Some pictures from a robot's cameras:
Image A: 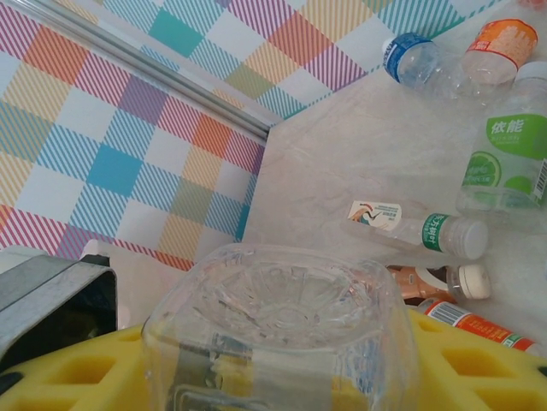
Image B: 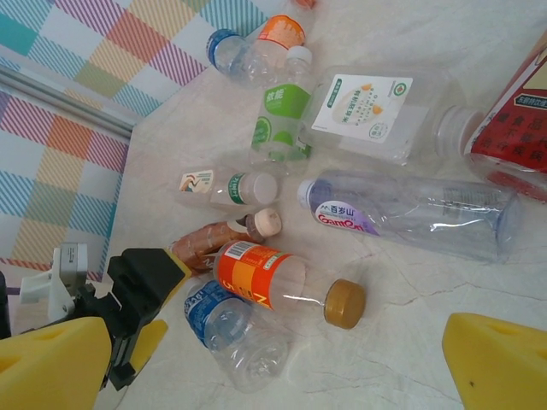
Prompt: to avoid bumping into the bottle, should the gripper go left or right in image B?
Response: Left.

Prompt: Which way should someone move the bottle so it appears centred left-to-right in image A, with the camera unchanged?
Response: Left.

